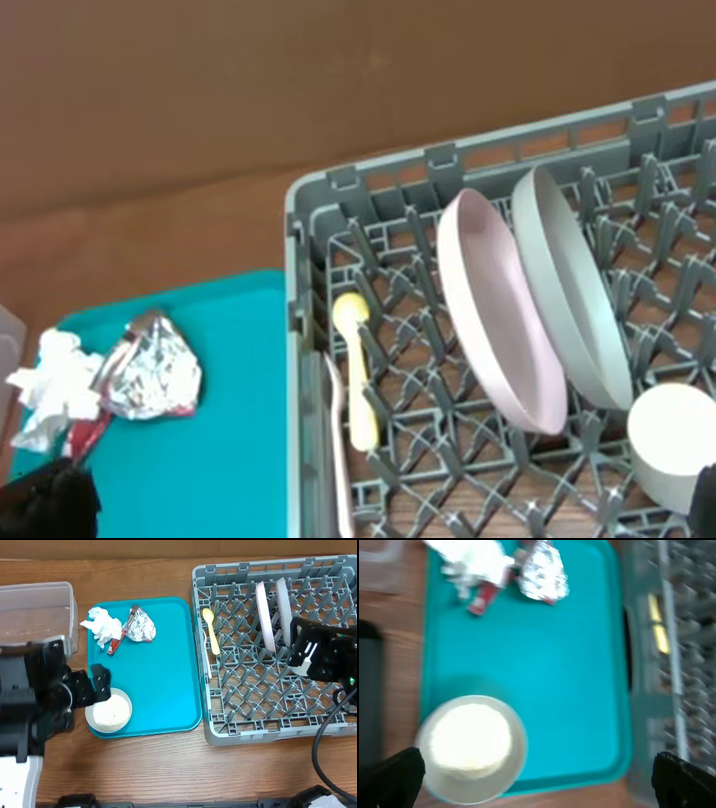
Q1. How much is the distance from the small white cup at column 678, row 440 to the plain brown cardboard wall at column 261, row 45? Report lengths in metres.
A1. 0.498

Q2. How much farther off is the plain brown cardboard wall at column 261, row 45 than pixel column 527, row 346? Report lengths in metres.
A2. 0.181

Q3. How far off is the white plate at column 495, row 321 from whoever took this picture? Report lengths in metres.
A3. 0.417

Q4. How far off is the small white cup at column 678, row 440 from whoever took this picture? Report lengths in metres.
A4. 0.375

Q5. What's the depth to pixel column 703, row 47? Report lengths in metres.
A5. 0.613

Q6. Range to pixel column 30, row 230? Report lengths in metres.
A6. 0.840

